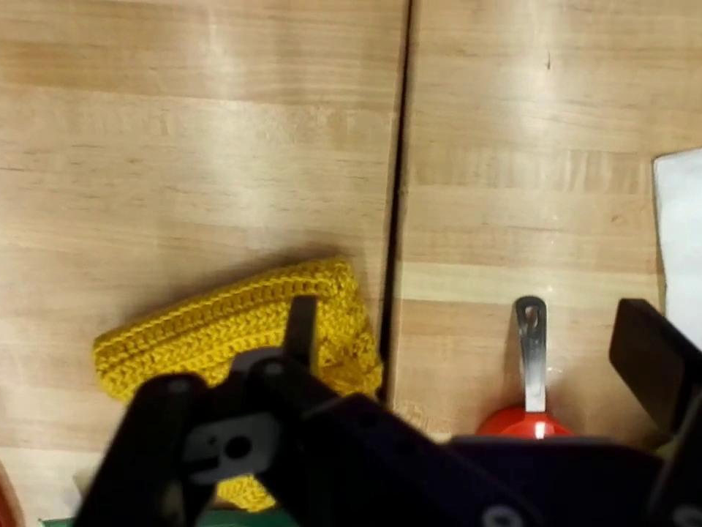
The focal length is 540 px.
Next, the distance between the spot at (246, 198) and the pot seen at (523, 422).
Answer: About 24.3 centimetres.
How far into the scene is the pot seen at (523, 422), counting from the camera?
Answer: About 36.9 centimetres.
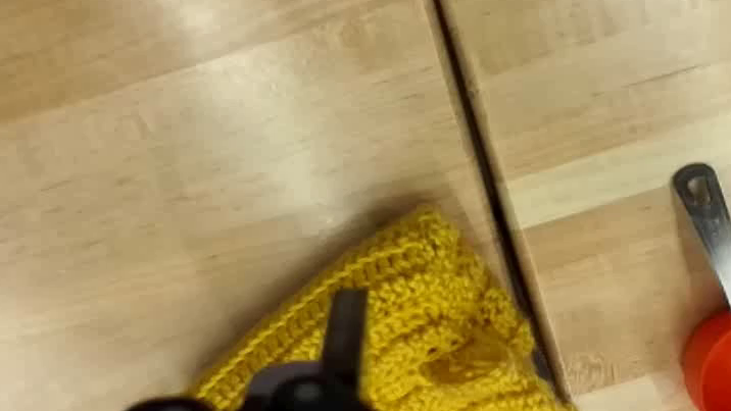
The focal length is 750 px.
Next, the distance between the yellow knitted cloth seen at (441, 339) and the spot at (478, 126).
Answer: About 10.4 centimetres.
How far into the scene is the yellow knitted cloth seen at (441, 339), counting from the camera?
Answer: About 33.3 centimetres.
